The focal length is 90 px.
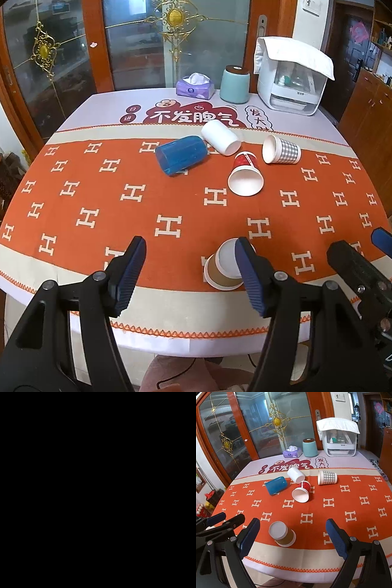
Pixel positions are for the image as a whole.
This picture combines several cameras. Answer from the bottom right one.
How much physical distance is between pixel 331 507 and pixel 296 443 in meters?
0.708

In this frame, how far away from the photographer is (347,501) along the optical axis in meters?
0.353

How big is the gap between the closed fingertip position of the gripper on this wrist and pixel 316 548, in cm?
20.6

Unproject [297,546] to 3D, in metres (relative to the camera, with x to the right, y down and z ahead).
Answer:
(0.011, 0.190, 0.271)

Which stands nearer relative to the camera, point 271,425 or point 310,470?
point 310,470

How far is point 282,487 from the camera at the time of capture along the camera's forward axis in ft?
1.525

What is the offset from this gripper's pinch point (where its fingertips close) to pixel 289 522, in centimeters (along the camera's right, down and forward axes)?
(-1.8, 8.2, 21.8)

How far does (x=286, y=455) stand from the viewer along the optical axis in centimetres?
74.9

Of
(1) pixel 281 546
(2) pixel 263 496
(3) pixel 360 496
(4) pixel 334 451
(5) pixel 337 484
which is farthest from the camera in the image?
(4) pixel 334 451

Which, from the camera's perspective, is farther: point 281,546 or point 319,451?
point 319,451

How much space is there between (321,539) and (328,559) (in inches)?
3.10

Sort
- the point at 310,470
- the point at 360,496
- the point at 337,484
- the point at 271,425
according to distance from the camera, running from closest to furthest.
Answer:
the point at 360,496
the point at 337,484
the point at 310,470
the point at 271,425

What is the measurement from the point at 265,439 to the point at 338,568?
104.9cm

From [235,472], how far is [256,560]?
1.318 meters

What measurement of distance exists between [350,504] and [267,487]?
0.390m

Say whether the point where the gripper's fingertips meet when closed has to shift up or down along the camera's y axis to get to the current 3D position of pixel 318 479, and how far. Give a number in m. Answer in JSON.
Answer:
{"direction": "up", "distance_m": 0.097}

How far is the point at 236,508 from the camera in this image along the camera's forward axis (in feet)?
1.493

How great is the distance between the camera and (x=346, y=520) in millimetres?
297

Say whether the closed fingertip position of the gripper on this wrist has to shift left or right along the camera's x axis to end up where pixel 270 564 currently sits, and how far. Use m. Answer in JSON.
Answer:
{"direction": "left", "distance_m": 0.081}

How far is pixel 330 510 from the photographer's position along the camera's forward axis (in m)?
0.343

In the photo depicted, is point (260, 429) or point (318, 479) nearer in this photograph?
point (318, 479)

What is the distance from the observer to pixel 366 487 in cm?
37.3

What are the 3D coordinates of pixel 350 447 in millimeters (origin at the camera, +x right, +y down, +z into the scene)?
(421, -324, 550)

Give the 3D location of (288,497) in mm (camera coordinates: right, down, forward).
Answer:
(-26, 34, 440)

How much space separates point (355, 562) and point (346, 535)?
34mm

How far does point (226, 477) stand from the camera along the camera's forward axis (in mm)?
1199

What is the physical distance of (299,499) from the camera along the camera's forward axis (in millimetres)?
399
